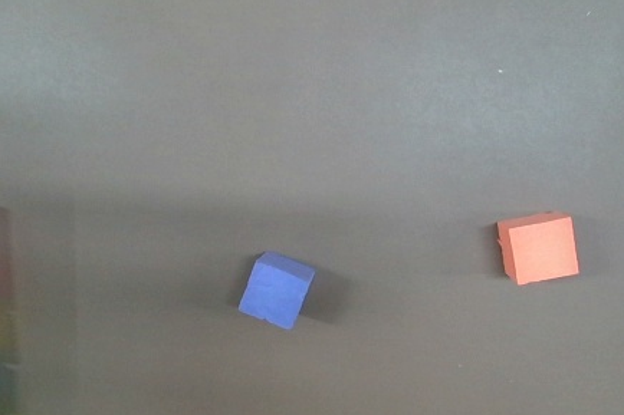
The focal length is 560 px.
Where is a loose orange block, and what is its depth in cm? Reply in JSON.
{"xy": [541, 249], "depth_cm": 55.2}
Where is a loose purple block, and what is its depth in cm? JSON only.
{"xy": [275, 292], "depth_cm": 58.3}
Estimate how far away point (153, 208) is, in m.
0.637
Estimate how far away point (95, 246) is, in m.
0.651
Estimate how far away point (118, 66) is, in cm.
60.9
